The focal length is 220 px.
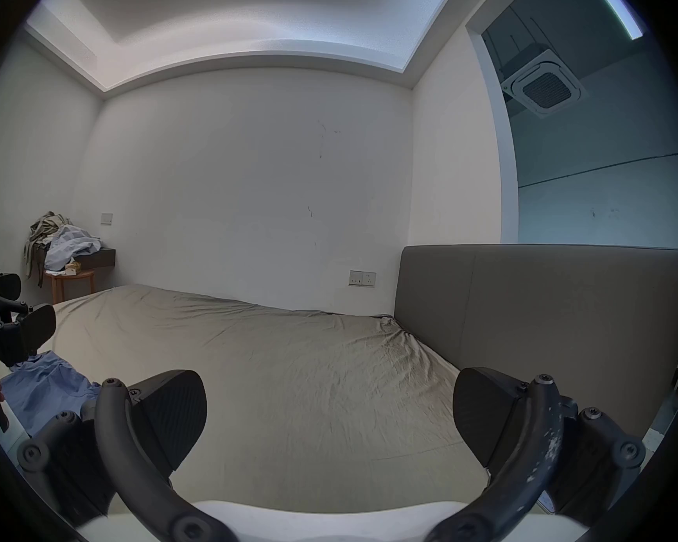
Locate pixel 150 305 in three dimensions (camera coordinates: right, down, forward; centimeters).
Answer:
(-106.1, 20.8, 94.5)

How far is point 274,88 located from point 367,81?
742 millimetres

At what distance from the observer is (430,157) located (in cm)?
119.2

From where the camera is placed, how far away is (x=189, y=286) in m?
1.33

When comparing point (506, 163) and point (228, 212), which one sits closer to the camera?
point (506, 163)

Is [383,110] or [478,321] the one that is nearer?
[478,321]

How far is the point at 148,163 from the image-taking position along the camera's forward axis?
1186mm

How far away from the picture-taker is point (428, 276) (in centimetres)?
106.5

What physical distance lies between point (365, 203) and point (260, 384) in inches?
48.60

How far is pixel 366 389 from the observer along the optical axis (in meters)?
0.64

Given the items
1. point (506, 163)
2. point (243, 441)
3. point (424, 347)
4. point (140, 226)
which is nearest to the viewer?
point (243, 441)

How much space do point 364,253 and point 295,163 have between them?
0.76m

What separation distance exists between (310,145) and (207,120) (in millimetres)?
856

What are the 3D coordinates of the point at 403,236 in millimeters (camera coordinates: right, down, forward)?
(445, -238, 1480)

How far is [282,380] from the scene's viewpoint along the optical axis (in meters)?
0.63

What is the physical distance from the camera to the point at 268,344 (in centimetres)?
86.0

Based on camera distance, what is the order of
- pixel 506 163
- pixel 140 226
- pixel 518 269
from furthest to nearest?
pixel 140 226, pixel 506 163, pixel 518 269

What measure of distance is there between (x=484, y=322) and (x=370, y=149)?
1310 millimetres

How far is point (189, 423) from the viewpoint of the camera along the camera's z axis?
6.1 centimetres

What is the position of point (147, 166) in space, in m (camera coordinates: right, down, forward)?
(-1.525, -0.818, 1.188)

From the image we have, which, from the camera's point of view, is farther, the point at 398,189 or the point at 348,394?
the point at 398,189

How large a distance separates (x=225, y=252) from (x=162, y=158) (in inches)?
38.31

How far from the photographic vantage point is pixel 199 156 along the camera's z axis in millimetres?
1254
